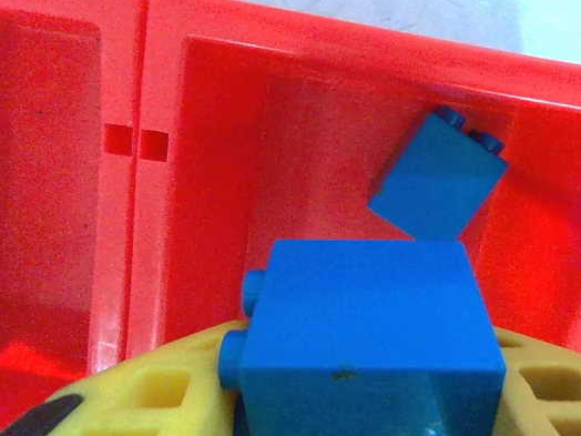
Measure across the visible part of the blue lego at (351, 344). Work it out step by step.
Real span ≈ 4.3 cm
Endpoints: (222, 344), (497, 344)
Span in pixels = 497 − 222 = 275 px
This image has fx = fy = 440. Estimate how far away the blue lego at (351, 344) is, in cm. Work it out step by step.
Distance from the camera = focal length × real span ÷ span in pixels = 440 × 4.3 ÷ 275 = 6.9 cm
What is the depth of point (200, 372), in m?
0.070
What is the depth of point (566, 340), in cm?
10.9
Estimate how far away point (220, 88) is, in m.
0.118
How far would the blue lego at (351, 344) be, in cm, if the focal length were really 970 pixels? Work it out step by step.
Distance from the camera = focal length × real span ÷ span in pixels = 970 × 4.3 ÷ 275 = 15.2 cm
